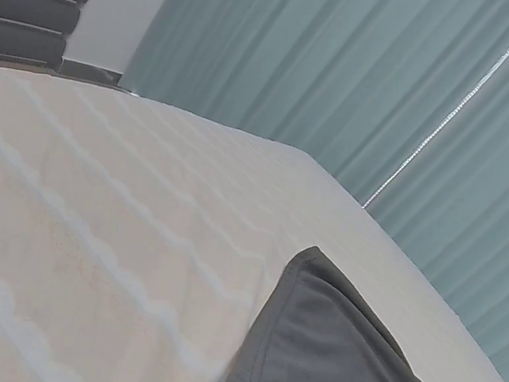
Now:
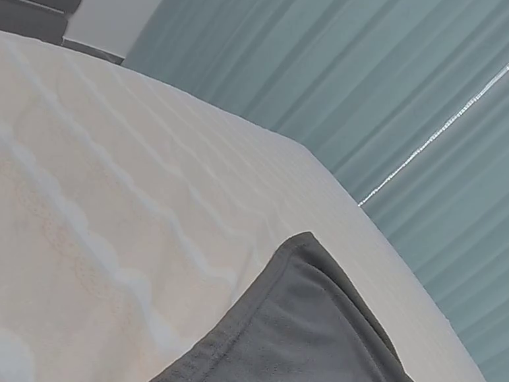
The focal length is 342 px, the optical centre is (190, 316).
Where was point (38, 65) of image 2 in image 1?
[52, 103]
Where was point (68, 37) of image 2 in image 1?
[66, 57]
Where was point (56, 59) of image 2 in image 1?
[67, 94]
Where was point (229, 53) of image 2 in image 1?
[226, 63]
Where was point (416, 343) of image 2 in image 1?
[424, 343]
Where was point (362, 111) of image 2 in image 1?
[361, 113]
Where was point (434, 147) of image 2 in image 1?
[433, 144]
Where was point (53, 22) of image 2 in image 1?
[51, 44]
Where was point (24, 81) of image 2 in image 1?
[42, 122]
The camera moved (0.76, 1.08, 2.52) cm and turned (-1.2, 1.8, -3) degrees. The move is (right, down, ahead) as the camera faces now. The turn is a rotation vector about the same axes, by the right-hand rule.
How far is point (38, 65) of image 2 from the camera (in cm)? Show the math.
In image 1: (52, 103)
Lens distortion: too large to triangulate
Depth: about 27.2 cm
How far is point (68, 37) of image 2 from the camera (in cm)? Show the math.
In image 1: (66, 57)
Lens distortion: too large to triangulate
Depth: about 149.5 cm
